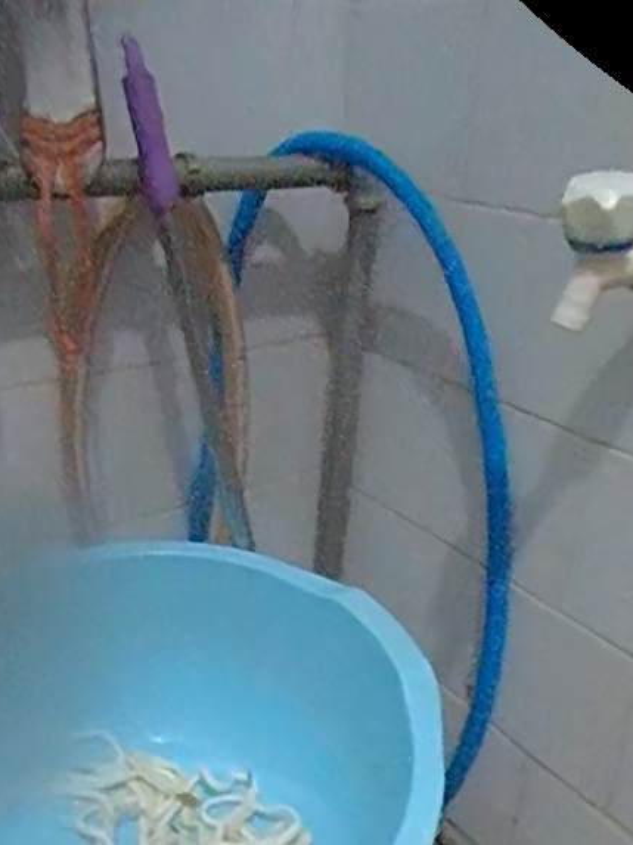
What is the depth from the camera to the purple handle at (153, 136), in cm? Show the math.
Opposite edges: (129, 33), (165, 213)
Physical size across the view ≈ 13.0 cm
Size in pixels = √((165 - 129)² + (213 - 33)²) = 184 px
Focal length ≈ 830 px
Depth = focal length × physical size / size in pixels = 830 × 13.0 / 184 = 58.6 cm
